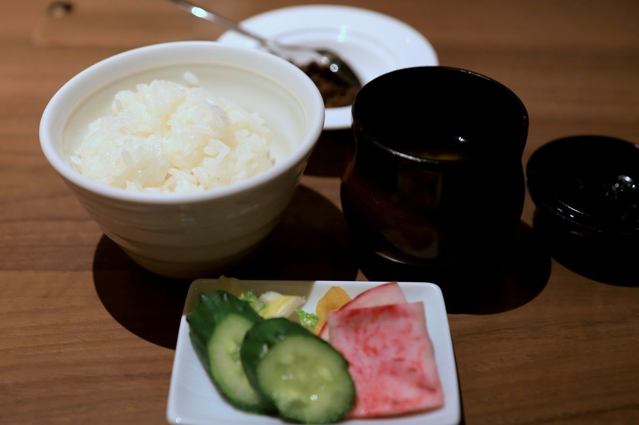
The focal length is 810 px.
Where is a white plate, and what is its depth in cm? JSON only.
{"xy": [345, 39], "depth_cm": 54.1}
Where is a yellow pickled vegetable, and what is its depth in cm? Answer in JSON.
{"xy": [329, 305], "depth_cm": 33.6}
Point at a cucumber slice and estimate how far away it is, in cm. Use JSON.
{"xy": [224, 347], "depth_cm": 30.5}
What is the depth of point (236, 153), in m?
0.356
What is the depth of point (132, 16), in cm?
60.3
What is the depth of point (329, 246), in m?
0.391
